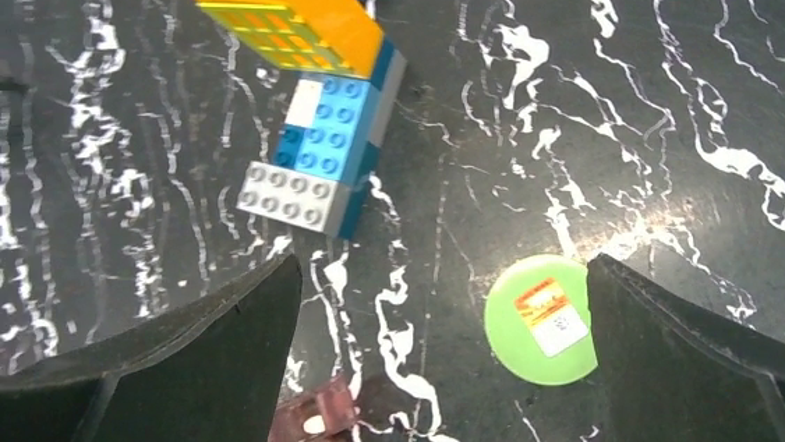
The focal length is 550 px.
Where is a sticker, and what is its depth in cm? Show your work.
Pixel: (550, 315)
Edges: (531, 288), (569, 345)
Span in pixels = √((569 - 531)² + (345 - 288)²) = 69 px
Real span ≈ 2.5 cm
Depth = focal length · real span / span in pixels = 550 · 2.5 / 69 = 19.9 cm
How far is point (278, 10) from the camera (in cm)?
26.1
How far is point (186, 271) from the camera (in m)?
0.39
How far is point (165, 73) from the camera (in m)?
0.43
